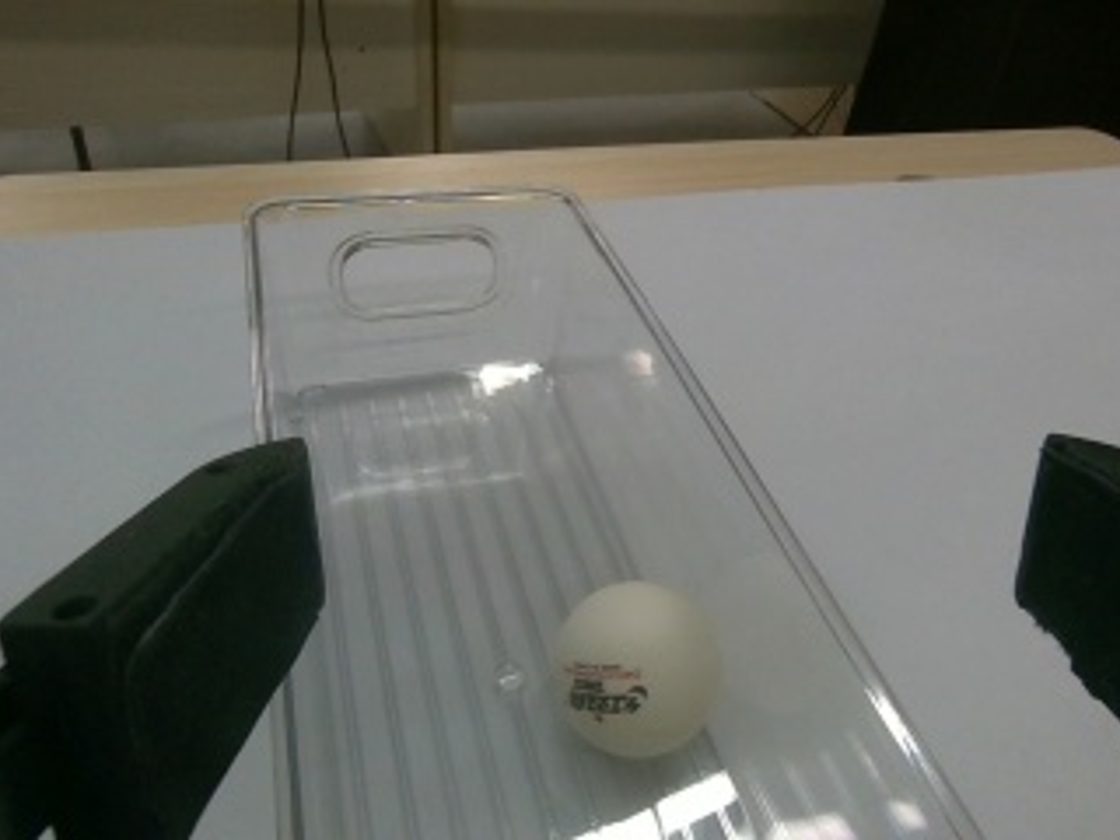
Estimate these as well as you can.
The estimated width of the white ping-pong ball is 4 cm.
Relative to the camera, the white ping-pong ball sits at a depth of 16 cm.
